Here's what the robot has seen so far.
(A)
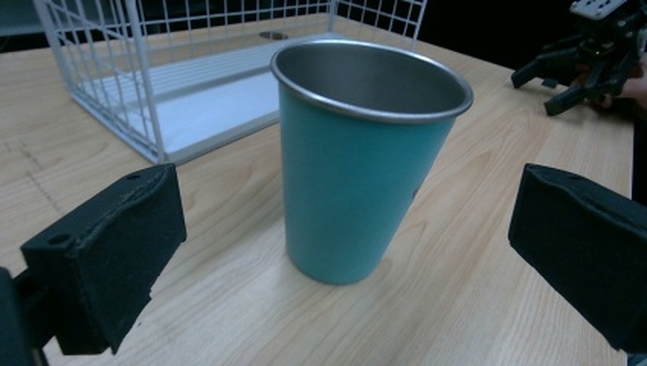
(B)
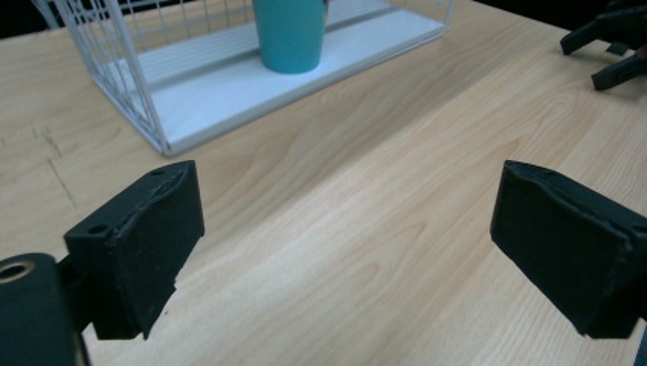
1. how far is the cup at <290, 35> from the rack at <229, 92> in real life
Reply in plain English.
A string stretched from the rack at <229, 92> to the cup at <290, 35> would measure 2.9 inches.
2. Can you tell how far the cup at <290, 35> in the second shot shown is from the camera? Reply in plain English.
The cup at <290, 35> in the second shot shown appears at a camera distance of 11.5 inches.
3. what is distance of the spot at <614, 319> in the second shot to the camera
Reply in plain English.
Along the camera's viewing axis, the spot at <614, 319> in the second shot is 2.5 inches out.
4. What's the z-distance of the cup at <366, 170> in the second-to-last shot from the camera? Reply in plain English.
The cup at <366, 170> in the second-to-last shot appears at a camera distance of 5.2 inches.
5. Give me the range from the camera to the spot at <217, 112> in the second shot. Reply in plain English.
The depth of the spot at <217, 112> in the second shot is 10.9 inches.
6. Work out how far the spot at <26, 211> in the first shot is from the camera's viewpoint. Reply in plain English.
The spot at <26, 211> in the first shot has a depth from the camera of 7.9 inches.
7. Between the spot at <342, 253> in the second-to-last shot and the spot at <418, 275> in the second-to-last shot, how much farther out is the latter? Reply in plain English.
Compared with the spot at <342, 253> in the second-to-last shot, the spot at <418, 275> in the second-to-last shot is farther from the lens by 1.3 inches.
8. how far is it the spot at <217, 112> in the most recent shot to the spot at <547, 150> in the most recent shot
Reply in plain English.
The distance separating the spot at <217, 112> in the most recent shot and the spot at <547, 150> in the most recent shot is roughly 11.4 inches.
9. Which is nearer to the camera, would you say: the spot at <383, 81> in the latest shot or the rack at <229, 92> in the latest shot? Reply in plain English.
Comparing the spot at <383, 81> in the latest shot and the rack at <229, 92> in the latest shot, the smaller distance from the camera belongs to the rack at <229, 92> in the latest shot.
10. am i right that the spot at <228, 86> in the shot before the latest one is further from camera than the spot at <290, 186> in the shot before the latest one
Yep.
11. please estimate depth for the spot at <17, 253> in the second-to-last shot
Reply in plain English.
The depth of the spot at <17, 253> in the second-to-last shot is 7.0 inches.
